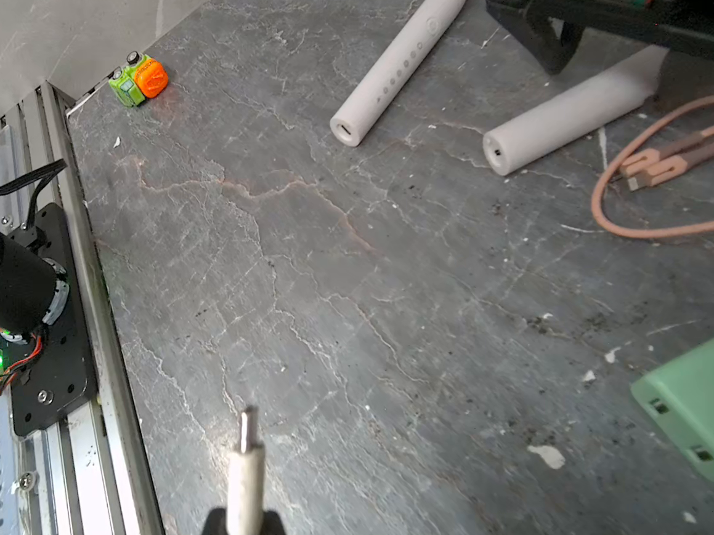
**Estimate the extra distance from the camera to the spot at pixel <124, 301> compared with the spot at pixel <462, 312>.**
Approx. 0.043 m.

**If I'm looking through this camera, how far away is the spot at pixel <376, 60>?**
Approx. 0.334 m.

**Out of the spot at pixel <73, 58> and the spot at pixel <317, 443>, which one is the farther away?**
The spot at pixel <73, 58>.

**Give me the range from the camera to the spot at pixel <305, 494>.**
Approx. 0.208 m.

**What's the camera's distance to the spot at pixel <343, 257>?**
Approx. 0.265 m.

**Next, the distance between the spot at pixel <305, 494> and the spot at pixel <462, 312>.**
Approx. 0.121 m.

